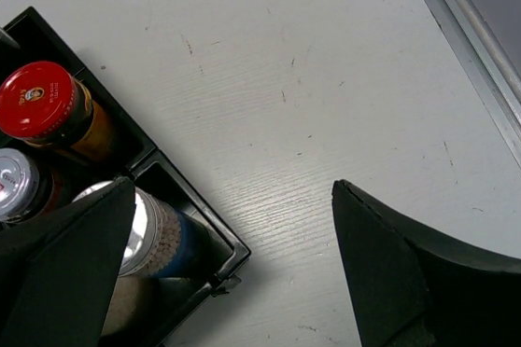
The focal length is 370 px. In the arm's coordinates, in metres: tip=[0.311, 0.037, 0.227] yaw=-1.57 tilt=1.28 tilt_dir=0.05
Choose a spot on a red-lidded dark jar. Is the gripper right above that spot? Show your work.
Red-lidded dark jar: at (41, 106)
Where the gripper would land: (282, 250)
Offset right in the picture ≈ -0.166 m
Offset up in the picture ≈ 0.091 m
Picture right, in the arm's axes = (cos(yaw), sin(yaw)) = (cos(-1.57), sin(-1.57)) = (0.001, -1.000)
Picture up, in the arm's axes = (-sin(yaw), cos(yaw)) = (1.000, 0.001)
Move = offset right * picture right + offset up * picture up = -0.166 * (0.001, -1.000) + 0.091 * (1.000, 0.001) = (0.091, 0.166) m
Target = tip + move = (0.311, 0.037) + (0.091, 0.166) = (0.402, 0.203) m
Distance to move = sqrt(0.091^2 + 0.166^2) = 0.189 m
Lined up (within 0.02 m)? 0.189 >= 0.02, so no
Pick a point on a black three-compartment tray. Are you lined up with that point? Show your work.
Black three-compartment tray: at (141, 160)
Where the gripper would land: (282, 250)
Offset right in the picture ≈ -0.111 m
Offset up in the picture ≈ 0.067 m
Picture right, in the arm's axes = (cos(yaw), sin(yaw)) = (cos(-1.57), sin(-1.57)) = (0.001, -1.000)
Picture up, in the arm's axes = (-sin(yaw), cos(yaw)) = (1.000, 0.001)
Move = offset right * picture right + offset up * picture up = -0.111 * (0.001, -1.000) + 0.067 * (1.000, 0.001) = (0.067, 0.111) m
Target = tip + move = (0.311, 0.037) + (0.067, 0.111) = (0.378, 0.148) m
Distance to move = sqrt(0.067^2 + 0.111^2) = 0.130 m
Lined up (within 0.02 m)? 0.130 >= 0.02, so no
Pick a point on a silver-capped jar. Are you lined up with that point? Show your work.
Silver-capped jar: at (10, 188)
Where the gripper would land: (282, 250)
Offset right in the picture ≈ -0.215 m
Offset up in the picture ≈ 0.040 m
Picture right, in the arm's axes = (cos(yaw), sin(yaw)) = (cos(-1.57), sin(-1.57)) = (0.001, -1.000)
Picture up, in the arm's axes = (-sin(yaw), cos(yaw)) = (1.000, 0.001)
Move = offset right * picture right + offset up * picture up = -0.215 * (0.001, -1.000) + 0.040 * (1.000, 0.001) = (0.040, 0.215) m
Target = tip + move = (0.311, 0.037) + (0.040, 0.215) = (0.351, 0.252) m
Distance to move = sqrt(0.040^2 + 0.215^2) = 0.219 m
Lined up (within 0.02 m)? 0.219 >= 0.02, so no
